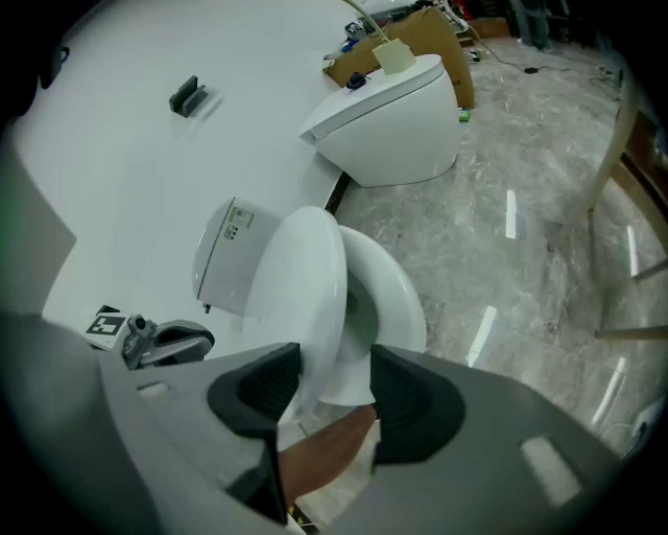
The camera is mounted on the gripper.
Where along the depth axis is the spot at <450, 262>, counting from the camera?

51.6 cm

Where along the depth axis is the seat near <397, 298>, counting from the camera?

20.2 cm

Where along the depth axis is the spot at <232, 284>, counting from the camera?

48.1 cm

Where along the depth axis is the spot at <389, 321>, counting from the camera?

20.3 cm

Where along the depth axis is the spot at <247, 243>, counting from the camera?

49.4 cm

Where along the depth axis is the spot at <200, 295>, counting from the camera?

42.8 cm

